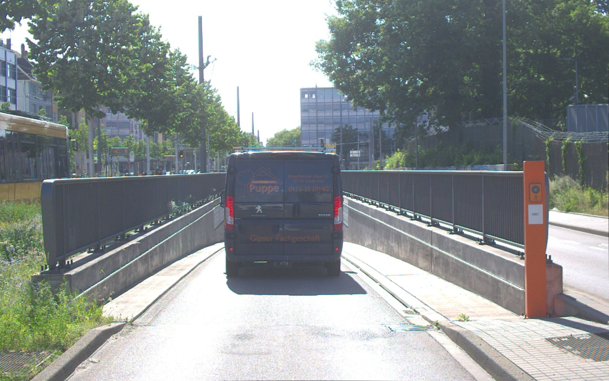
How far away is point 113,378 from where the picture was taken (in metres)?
8.57

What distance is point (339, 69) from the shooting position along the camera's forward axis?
79982 mm

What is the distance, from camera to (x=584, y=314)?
35.9 feet

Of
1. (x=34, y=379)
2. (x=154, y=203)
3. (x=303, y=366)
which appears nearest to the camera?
(x=34, y=379)

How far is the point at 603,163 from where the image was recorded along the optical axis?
3829cm

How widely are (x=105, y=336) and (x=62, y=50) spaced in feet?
44.8

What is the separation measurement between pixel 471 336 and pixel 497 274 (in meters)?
3.63

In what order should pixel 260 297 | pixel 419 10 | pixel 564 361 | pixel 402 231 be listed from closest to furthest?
pixel 564 361, pixel 260 297, pixel 402 231, pixel 419 10

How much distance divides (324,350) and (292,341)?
75 cm

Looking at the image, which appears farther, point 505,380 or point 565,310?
point 565,310

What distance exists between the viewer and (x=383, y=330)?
11.7m

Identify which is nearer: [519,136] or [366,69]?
[519,136]

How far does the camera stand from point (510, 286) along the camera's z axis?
1287 cm

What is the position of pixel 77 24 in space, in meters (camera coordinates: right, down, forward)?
(-4.62, -3.31, 22.34)

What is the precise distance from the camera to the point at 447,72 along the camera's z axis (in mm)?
70172

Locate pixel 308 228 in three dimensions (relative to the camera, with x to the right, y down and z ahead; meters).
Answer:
(0.09, 0.69, 17.81)

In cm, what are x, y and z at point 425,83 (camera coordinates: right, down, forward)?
(845, -700, 7443)

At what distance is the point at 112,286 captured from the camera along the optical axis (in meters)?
14.0

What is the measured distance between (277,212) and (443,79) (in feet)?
183

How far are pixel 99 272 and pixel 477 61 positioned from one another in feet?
182

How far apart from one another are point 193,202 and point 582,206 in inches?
547

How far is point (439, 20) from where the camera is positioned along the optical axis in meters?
66.0

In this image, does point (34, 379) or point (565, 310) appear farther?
point (565, 310)
